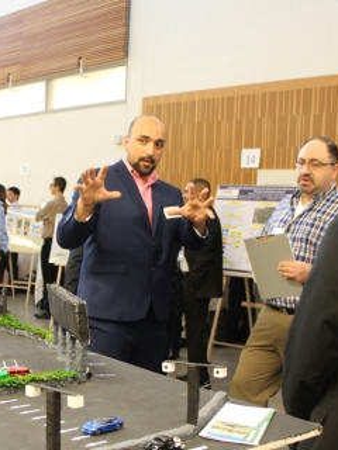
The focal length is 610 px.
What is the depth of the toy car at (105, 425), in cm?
134.1
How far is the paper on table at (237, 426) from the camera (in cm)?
135.5
